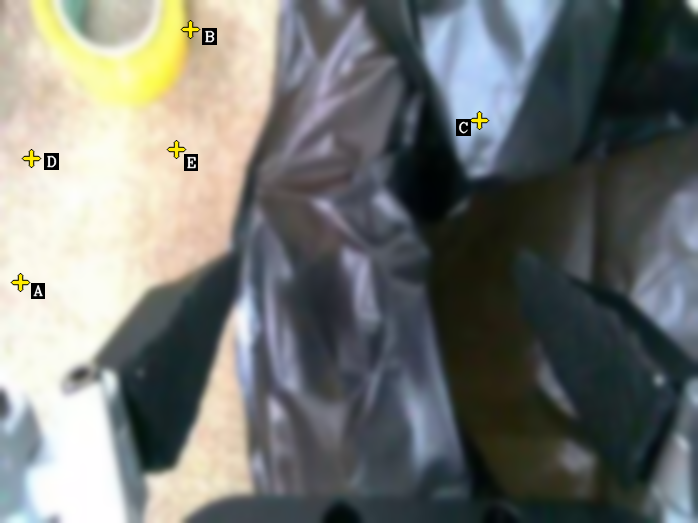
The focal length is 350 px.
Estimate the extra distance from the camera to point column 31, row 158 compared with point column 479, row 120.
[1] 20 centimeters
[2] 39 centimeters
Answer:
[1] 20 centimeters
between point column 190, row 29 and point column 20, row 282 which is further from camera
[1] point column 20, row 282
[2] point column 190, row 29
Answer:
[2] point column 190, row 29
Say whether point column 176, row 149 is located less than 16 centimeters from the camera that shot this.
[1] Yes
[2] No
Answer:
[2] No
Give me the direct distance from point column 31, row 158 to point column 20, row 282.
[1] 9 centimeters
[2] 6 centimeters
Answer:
[1] 9 centimeters
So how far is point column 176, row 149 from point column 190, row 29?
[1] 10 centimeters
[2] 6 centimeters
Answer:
[1] 10 centimeters
